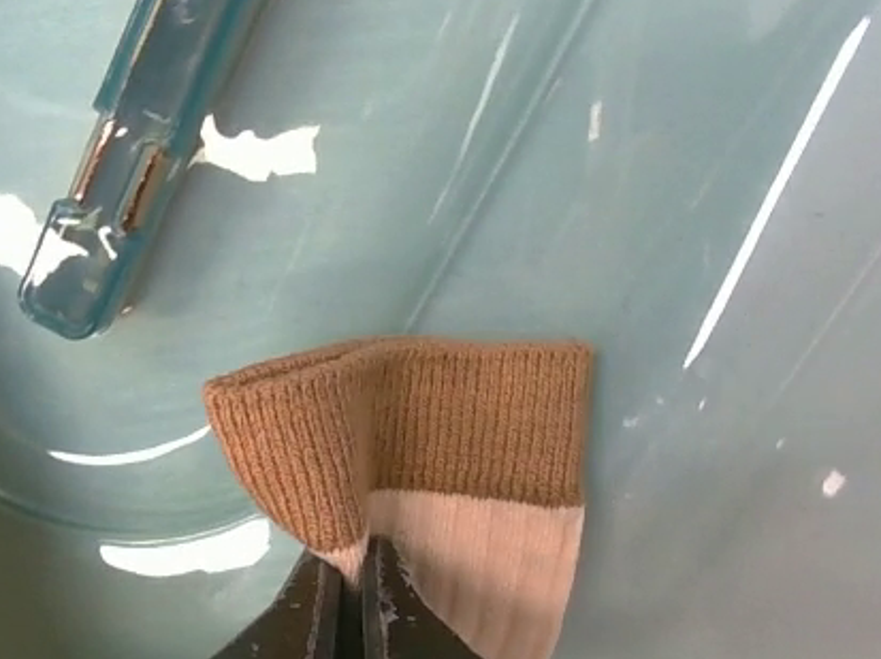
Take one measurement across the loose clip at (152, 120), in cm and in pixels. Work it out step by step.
Physical size ≈ 1.6 cm
Endpoints: (97, 95), (202, 143)
Size in the image = √((202 − 97)² + (143 − 95)²) = 115 px
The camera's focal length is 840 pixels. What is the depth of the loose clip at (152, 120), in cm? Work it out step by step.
Distance from the camera = focal length × physical size / size in the image = 840 × 1.6 / 115 = 11.7 cm
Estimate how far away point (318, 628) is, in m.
0.10
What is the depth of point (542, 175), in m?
0.13
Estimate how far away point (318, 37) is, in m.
0.13
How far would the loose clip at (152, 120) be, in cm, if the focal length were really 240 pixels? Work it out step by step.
Distance from the camera = focal length × physical size / size in the image = 240 × 1.6 / 115 = 3.3 cm
